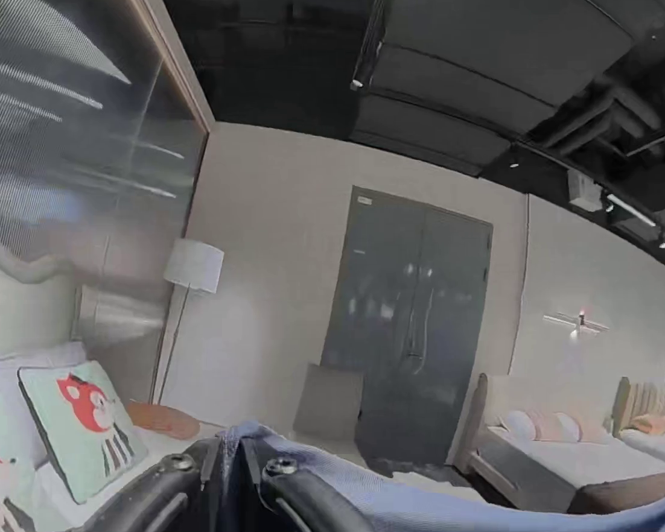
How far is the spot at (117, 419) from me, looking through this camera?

About 0.9 meters

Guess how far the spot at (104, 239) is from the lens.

About 1.5 meters

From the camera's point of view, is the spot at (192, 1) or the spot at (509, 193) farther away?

The spot at (509, 193)

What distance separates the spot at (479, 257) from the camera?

About 3.2 meters

